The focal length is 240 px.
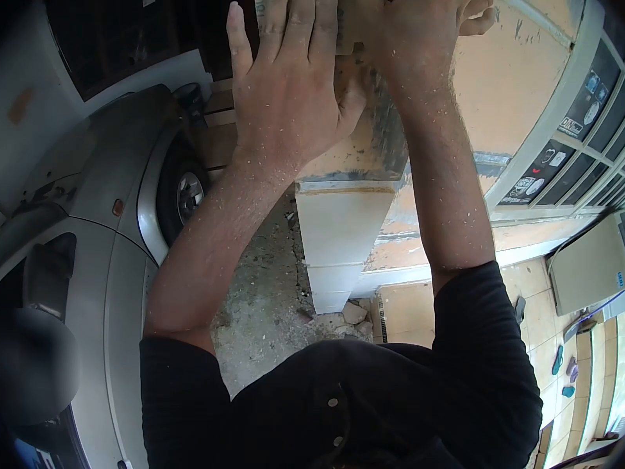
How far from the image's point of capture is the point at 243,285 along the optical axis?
61.15 inches

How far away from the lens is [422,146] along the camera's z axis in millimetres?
166

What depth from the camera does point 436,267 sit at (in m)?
0.288

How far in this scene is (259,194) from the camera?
0.651ft

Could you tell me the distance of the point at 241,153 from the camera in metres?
0.187

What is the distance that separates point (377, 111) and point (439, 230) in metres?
0.146

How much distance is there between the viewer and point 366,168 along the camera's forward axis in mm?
316

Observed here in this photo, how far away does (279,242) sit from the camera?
1.676 meters

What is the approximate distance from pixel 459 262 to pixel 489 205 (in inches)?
19.38

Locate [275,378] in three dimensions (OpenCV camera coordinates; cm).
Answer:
(-6.1, 23.3, 33.5)

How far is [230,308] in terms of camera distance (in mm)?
1509

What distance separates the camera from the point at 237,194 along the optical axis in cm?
19.6

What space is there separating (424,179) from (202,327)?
29.9 centimetres

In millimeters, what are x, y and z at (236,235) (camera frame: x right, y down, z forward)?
(-69, 1, 212)

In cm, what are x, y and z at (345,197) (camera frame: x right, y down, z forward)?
(5.2, -5.8, 37.2)
